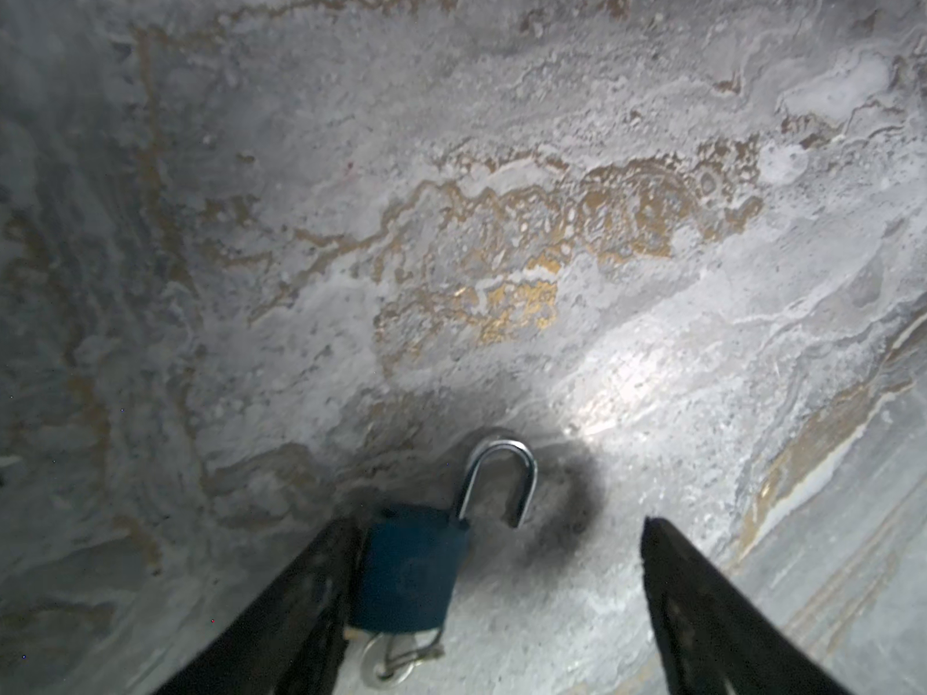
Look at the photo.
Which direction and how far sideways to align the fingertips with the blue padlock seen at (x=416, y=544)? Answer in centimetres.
left 2.0

